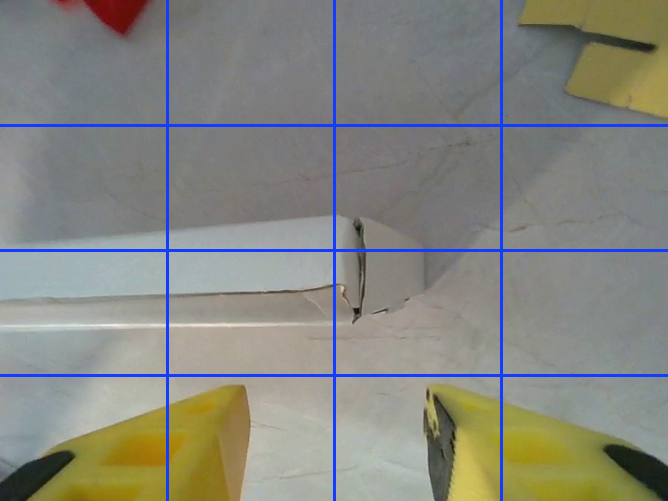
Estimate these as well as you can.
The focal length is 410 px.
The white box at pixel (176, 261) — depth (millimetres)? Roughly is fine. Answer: 118
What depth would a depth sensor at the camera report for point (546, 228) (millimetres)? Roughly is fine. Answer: 211
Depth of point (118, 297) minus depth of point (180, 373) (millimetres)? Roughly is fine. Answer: -171
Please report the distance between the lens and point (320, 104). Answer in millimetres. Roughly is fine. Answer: 253
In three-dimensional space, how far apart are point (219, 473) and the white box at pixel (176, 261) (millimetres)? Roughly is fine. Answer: 63
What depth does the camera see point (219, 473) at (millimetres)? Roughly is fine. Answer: 73
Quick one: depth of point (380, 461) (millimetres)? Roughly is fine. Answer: 239
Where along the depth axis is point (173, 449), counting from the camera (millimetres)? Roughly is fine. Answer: 71
